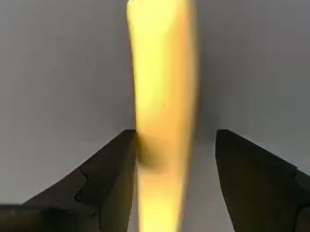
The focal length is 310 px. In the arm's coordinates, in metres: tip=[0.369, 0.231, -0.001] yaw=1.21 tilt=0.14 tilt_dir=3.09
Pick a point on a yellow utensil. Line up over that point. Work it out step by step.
Yellow utensil: at (163, 85)
Spot straight below the gripper: (175, 141)
Gap right in the image ≈ -0.004 m
Gap up in the image ≈ 0.023 m
Image right, in the arm's axes = (cos(yaw), sin(yaw)) = (cos(1.21), sin(1.21)) = (0.353, 0.936)
Image up, in the arm's axes = (-sin(yaw), cos(yaw)) = (-0.936, 0.353)
Move = gap right × image right + gap up × image up = -0.004 × (0.353, 0.936) + 0.023 × (-0.936, 0.353) = (-0.023, 0.004) m
Goal = tip + move = (0.369, 0.231) + (-0.023, 0.004) = (0.346, 0.235) m
Distance to move = √((-0.023)² + 0.004²) = 0.023 m
Lined up already (within 0.02 m)? 0.023 ≥ 0.02, so no
